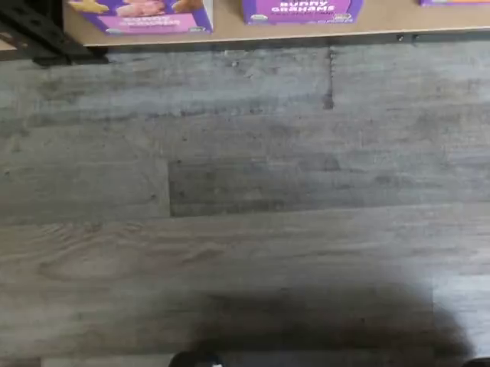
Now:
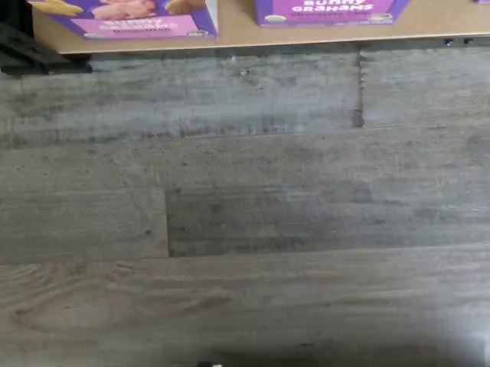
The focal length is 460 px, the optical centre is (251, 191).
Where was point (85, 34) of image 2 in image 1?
[107, 29]
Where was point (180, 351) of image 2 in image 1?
[180, 296]
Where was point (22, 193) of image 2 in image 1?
[48, 164]
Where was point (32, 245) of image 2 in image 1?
[56, 207]
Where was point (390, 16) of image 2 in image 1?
[350, 16]
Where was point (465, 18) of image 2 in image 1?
[410, 18]
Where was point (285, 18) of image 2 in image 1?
[266, 17]
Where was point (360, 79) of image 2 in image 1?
[331, 69]
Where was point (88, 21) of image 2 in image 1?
[111, 18]
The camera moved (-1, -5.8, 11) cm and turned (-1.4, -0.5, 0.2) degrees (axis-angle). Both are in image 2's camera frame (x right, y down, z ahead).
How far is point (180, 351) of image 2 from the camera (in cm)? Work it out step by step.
In image 1: (180, 296)
Lens distortion: small
Without the rotation = (180, 296) rotated by (1.4, 0.5, -0.2) degrees = (185, 284)
Parallax in y = 284 - 351 = -67 px
Pixels from centre = 284 - 191 = 93 px
Depth = (focal length × move down - pixels from centre × move ahead) / parallax = (460 × (-5.8) - 93 × 11) / (-67) = (-2668 - 1023) / (-67) = -3691 / (-67) = 55.1 cm
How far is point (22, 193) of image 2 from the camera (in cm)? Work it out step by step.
In image 1: (48, 164)
Lens distortion: small
Without the rotation = (48, 164) rotated by (1.4, 0.5, -0.2) degrees = (52, 154)
Parallax in y = 154 - 193 = -39 px
Pixels from centre = 154 - 191 = -37 px
Depth = (focal length × move down - pixels from centre × move ahead) / parallax = (460 × (-5.8) - (-37) × 11) / (-39) = (-2668 - (-407)) / (-39) = -2261 / (-39) = 58.0 cm
